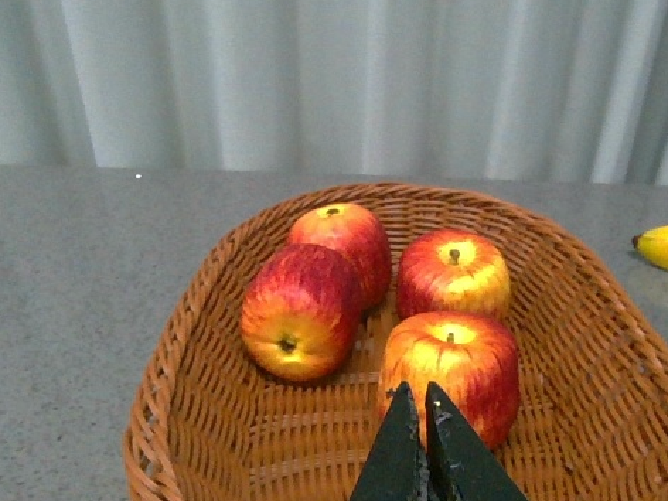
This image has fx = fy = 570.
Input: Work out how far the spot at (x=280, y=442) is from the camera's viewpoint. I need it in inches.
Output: Roughly 11.2 inches
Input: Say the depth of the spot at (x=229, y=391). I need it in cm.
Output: Roughly 29.2 centimetres
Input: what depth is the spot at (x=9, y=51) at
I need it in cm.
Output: Roughly 63.3 centimetres
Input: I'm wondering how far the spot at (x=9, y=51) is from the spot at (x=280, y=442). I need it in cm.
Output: Roughly 57.1 centimetres
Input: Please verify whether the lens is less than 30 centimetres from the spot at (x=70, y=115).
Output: No
